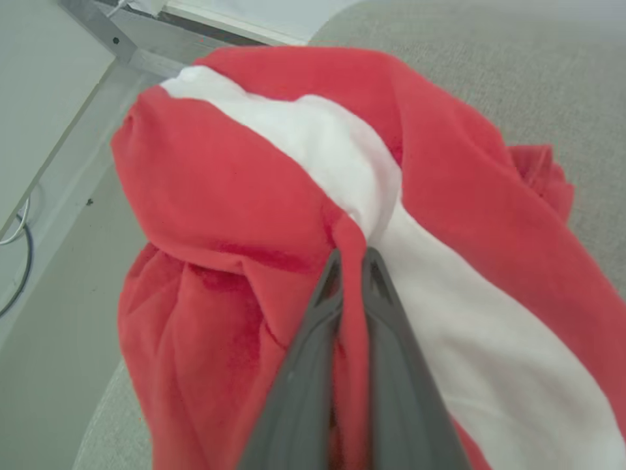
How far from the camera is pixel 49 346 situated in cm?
65.1

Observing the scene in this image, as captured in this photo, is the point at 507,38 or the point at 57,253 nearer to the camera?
the point at 507,38

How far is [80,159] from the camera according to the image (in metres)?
0.78

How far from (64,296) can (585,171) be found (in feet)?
2.88

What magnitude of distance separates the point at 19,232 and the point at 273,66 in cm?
87.9

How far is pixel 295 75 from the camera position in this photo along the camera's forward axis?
0.514ft

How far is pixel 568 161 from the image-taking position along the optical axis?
14.8cm

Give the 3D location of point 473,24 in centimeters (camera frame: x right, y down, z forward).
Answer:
(10.5, -13.9, 19.8)

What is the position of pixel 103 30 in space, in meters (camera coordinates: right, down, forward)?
(-0.417, -0.409, 0.675)

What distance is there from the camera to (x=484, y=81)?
0.18 meters

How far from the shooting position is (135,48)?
79.3cm

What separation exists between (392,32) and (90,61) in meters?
0.74

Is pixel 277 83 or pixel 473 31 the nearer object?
pixel 277 83

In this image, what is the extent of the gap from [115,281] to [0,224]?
25.0 centimetres

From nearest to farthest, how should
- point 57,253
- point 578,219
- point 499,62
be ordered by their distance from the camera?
point 578,219
point 499,62
point 57,253

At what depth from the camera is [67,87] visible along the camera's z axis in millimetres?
688

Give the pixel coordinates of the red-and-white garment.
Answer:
(245,196)

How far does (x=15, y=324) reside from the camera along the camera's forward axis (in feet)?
2.33
